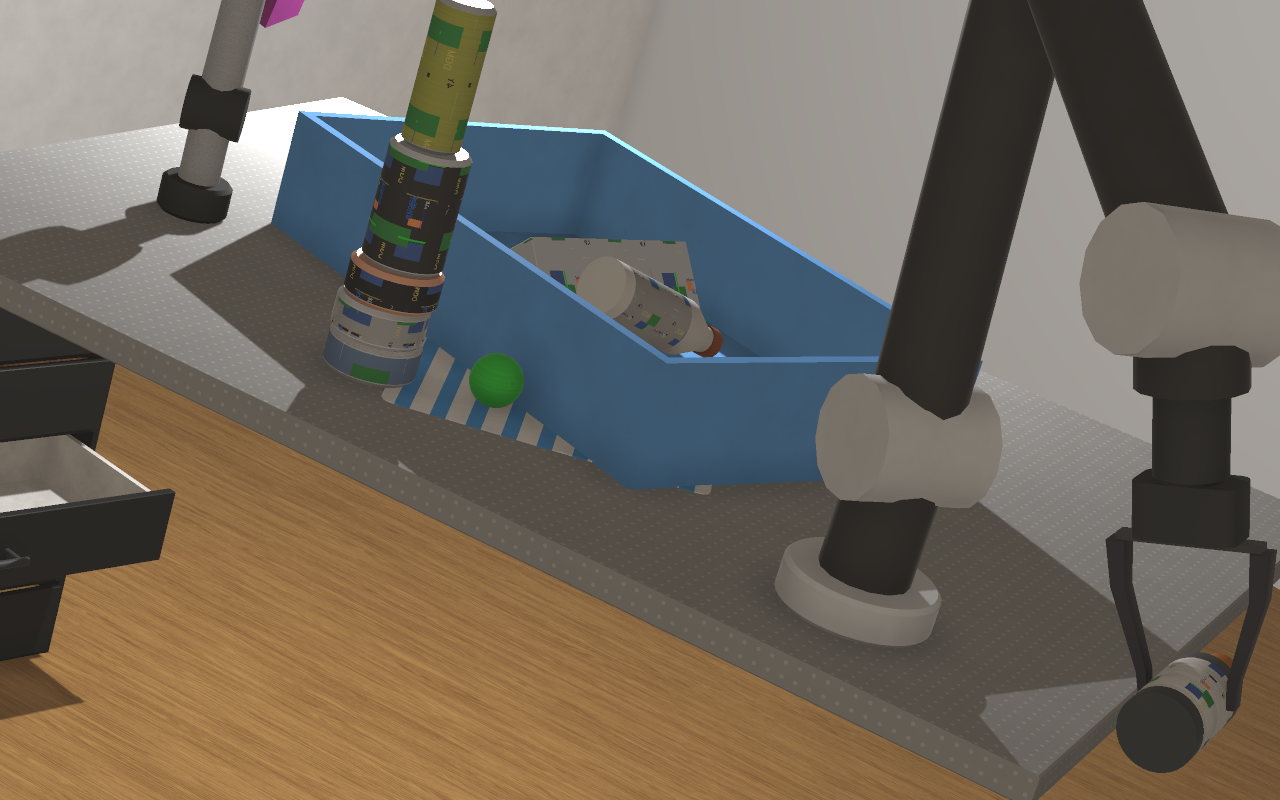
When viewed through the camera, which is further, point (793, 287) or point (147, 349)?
point (793, 287)

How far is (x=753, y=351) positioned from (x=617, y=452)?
1.518 ft

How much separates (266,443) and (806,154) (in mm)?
1805

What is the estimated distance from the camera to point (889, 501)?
2.267 m

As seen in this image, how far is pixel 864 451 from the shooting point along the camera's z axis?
7.379 feet

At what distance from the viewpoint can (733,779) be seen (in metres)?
4.133

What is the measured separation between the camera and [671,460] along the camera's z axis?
247.4cm

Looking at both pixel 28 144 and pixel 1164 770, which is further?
pixel 28 144

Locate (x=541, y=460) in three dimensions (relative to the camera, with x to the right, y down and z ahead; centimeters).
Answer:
(-8.5, 5.2, 246.3)

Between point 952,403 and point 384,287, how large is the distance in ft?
1.737

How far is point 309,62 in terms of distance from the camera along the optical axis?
568.8cm

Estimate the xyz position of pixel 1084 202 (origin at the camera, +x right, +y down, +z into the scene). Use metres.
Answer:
(0.900, -0.400, 5.759)

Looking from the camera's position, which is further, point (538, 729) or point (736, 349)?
point (538, 729)

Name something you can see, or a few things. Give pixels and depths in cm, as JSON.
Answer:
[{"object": "can", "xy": [448, 75], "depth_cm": 242.7}]

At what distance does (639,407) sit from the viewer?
96.22 inches

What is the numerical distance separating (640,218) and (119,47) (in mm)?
2514

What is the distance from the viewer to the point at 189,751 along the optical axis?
3.764 meters

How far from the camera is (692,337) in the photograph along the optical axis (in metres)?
2.637
